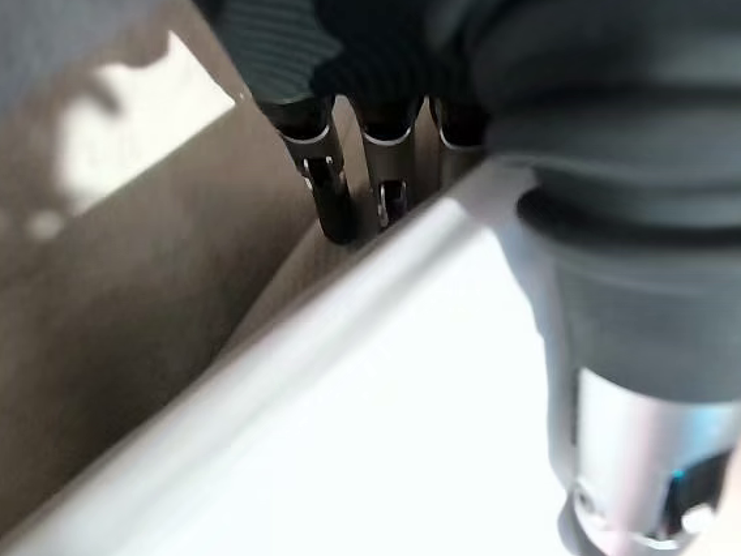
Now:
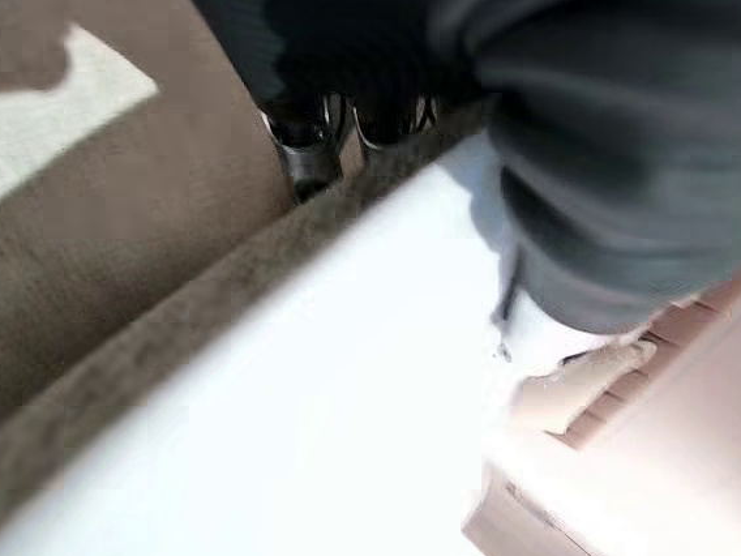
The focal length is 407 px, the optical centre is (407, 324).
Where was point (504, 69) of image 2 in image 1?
on the gripper
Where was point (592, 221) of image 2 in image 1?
moved
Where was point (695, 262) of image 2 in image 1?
moved
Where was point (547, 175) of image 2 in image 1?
moved
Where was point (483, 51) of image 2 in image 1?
on the gripper
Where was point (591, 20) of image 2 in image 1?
on the gripper
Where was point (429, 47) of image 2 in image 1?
on the gripper
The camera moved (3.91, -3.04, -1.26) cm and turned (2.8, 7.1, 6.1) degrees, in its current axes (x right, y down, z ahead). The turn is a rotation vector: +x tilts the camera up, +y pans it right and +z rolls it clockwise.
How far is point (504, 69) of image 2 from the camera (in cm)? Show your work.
Match in image 1: it moves with the camera, so can't triangulate
Depth by eye ≈ 6.4 cm
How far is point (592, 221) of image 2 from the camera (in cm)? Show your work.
Match in image 1: it moved, so can't triangulate
Depth by eye ≈ 7.3 cm
